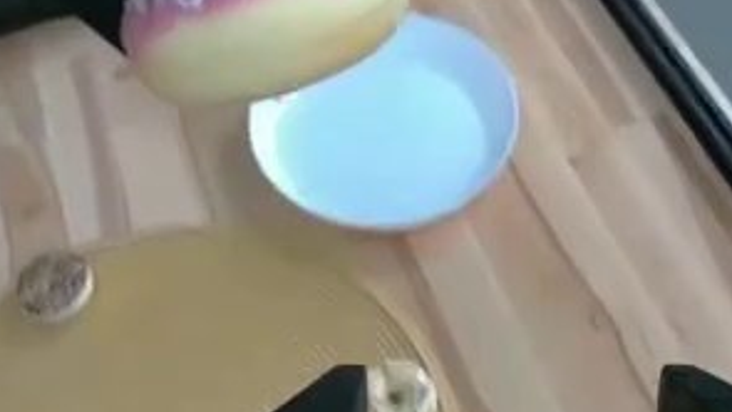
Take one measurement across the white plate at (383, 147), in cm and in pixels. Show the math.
Actual span ≈ 19.0 cm
Edges: (286, 197), (507, 70)
Span in pixels = √((507 − 286)² + (197 − 70)²) = 255 px
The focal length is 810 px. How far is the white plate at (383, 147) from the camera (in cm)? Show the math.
Depth = focal length × actual span ÷ span in pixels = 810 × 19.0 ÷ 255 = 60.4 cm
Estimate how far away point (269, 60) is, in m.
0.204
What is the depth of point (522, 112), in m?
0.616
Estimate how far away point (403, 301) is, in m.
0.541
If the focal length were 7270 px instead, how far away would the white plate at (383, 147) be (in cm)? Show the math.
Depth = focal length × actual span ÷ span in pixels = 7270 × 19.0 ÷ 255 = 541.7 cm
